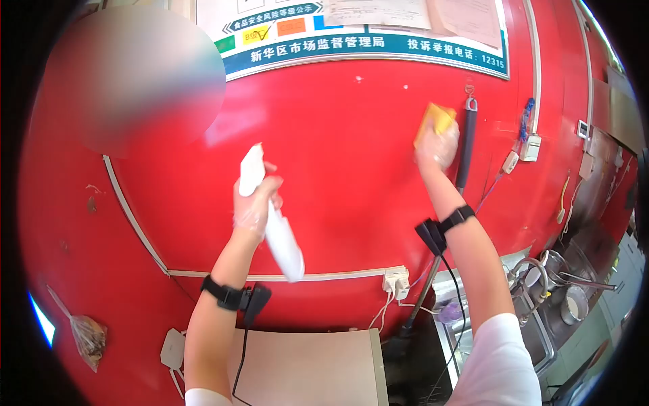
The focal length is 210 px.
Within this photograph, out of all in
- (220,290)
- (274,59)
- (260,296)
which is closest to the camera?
(220,290)

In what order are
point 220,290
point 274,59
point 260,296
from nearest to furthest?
point 220,290 < point 260,296 < point 274,59

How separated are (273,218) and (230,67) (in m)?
0.32

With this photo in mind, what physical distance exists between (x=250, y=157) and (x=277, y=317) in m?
0.90

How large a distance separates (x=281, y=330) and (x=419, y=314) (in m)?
0.67

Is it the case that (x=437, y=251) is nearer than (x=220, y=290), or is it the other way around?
(x=220, y=290)

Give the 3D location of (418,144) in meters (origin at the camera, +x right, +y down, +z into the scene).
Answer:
(0.160, -0.106, 0.363)

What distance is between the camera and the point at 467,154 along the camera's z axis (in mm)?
416

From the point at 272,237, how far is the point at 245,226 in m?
0.07

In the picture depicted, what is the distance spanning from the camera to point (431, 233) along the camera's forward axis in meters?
0.33

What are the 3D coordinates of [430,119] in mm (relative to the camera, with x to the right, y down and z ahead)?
(190, -160, 357)

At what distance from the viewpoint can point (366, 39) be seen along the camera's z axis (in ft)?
0.99

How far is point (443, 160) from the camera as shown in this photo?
13.22 inches

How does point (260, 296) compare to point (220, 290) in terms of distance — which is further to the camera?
point (260, 296)

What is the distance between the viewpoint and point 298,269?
38.6 cm

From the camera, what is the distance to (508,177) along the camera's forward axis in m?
0.47

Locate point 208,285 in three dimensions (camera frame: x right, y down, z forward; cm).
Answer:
(-17.3, 11.6, 23.0)

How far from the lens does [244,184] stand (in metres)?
0.25

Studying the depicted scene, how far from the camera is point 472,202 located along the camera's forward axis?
51.3 centimetres

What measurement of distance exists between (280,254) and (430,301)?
70.5 cm

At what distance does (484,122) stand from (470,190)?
0.20 m

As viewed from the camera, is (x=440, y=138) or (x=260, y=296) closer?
(x=260, y=296)

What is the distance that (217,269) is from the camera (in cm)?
23.8
